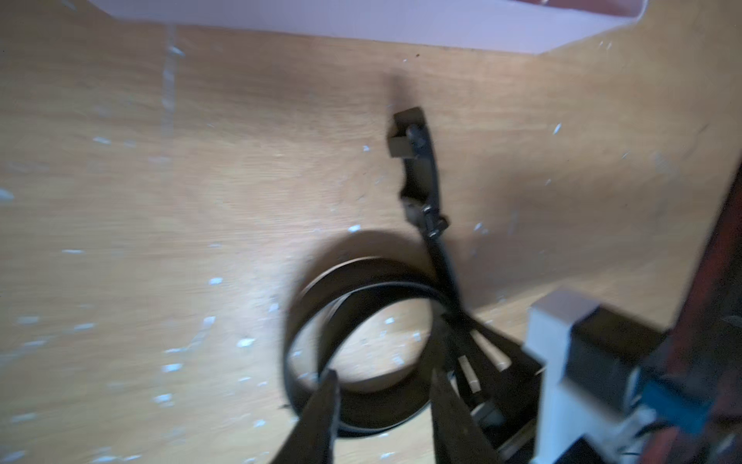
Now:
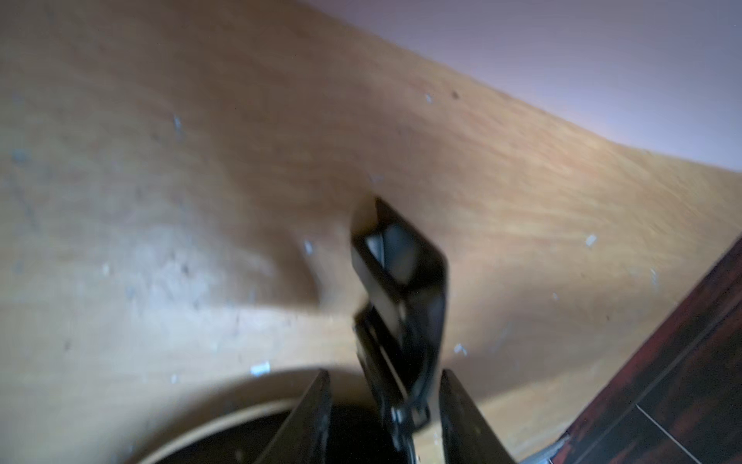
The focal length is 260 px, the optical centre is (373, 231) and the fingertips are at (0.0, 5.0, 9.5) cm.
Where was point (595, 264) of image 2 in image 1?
[575, 150]
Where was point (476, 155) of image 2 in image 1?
[440, 83]
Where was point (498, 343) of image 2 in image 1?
[512, 225]
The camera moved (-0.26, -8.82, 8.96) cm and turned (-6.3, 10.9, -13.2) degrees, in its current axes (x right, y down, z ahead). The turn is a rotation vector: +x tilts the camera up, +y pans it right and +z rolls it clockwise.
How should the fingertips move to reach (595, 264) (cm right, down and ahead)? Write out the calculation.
Same point in image 1: (575, 150)
Lens distortion: small, but non-square pixels can throw off triangulation
Depth ≈ 21.0 cm
Right of the camera ≈ 18.0 cm
Down from the camera ≈ 2.5 cm
From the fingertips = (right, down, depth) − fingertips = (18.0, 2.5, 21.0) − (0.0, 5.0, 9.5) = (18.0, -2.5, 11.5) cm
Would the fingertips close on that exact spot? no
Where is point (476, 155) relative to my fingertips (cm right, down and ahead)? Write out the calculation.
Same point in image 1: (440, 83)
Lens distortion: small, but non-square pixels can throw off triangulation
Depth ≈ 10.3 cm
Right of the camera ≈ 4.1 cm
Down from the camera ≈ -2.8 cm
From the fingertips = (right, down, depth) − fingertips = (4.1, -2.8, 10.3) − (0.0, 5.0, 9.5) = (4.1, -7.8, 0.8) cm
Would the fingertips close on that exact spot? no
